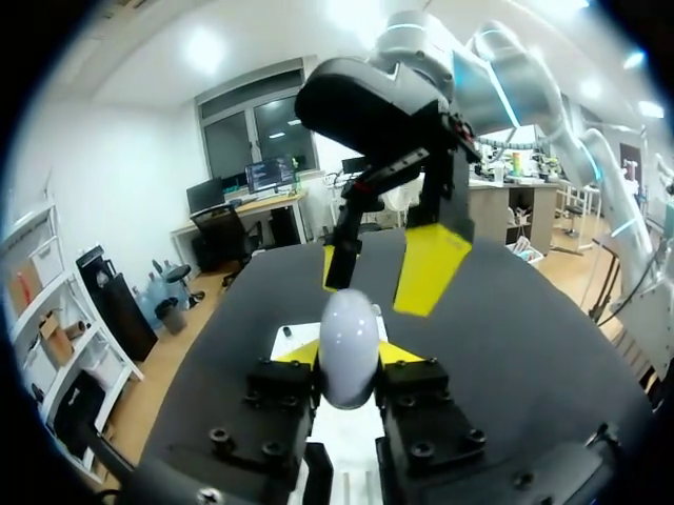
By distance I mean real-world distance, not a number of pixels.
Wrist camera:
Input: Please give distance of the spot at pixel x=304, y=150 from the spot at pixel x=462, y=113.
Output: ~278 cm
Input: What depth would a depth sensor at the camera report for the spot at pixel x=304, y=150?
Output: ~261 cm
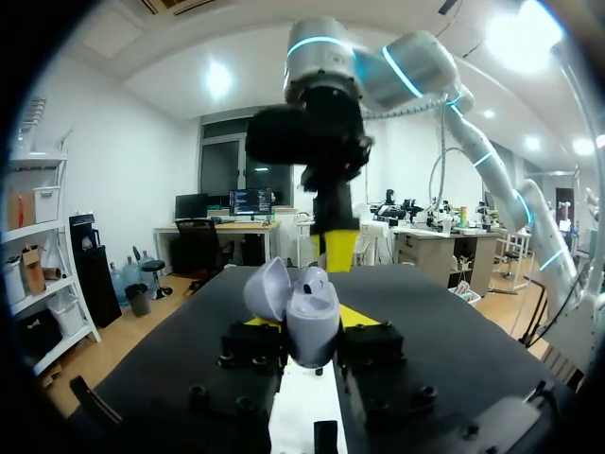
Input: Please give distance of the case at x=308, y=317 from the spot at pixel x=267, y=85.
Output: ~275 cm
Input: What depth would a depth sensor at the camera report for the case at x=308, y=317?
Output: ~9 cm
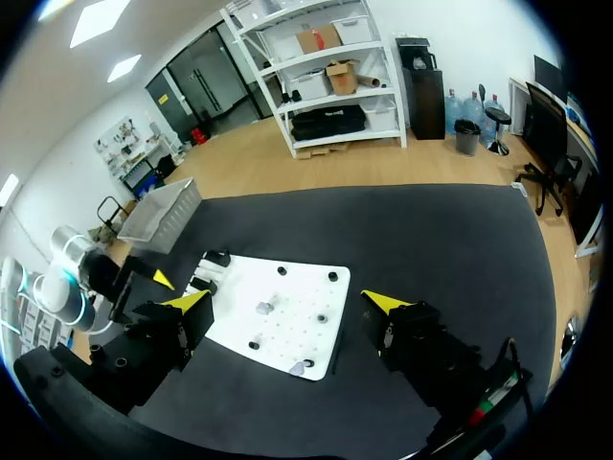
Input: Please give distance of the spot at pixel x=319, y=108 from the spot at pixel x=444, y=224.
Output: ~209 cm
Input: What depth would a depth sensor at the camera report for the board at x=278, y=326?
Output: ~25 cm
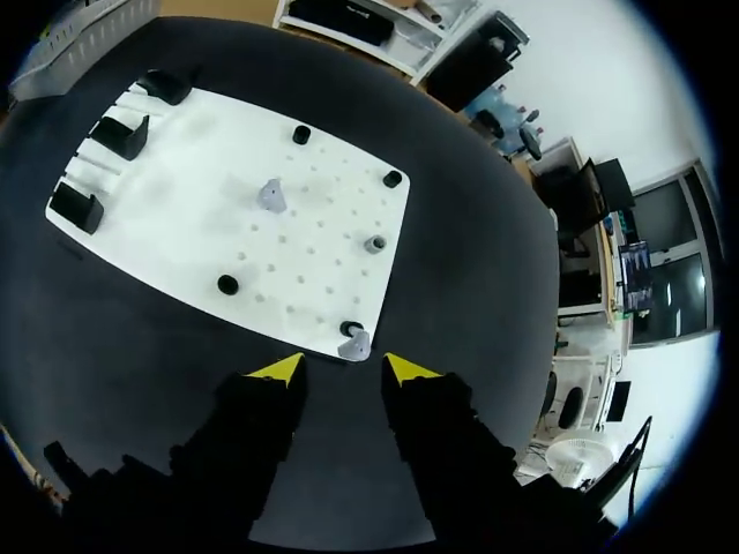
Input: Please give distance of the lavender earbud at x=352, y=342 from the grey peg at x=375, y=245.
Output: ~7 cm
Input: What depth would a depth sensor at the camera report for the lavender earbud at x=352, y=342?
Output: ~13 cm
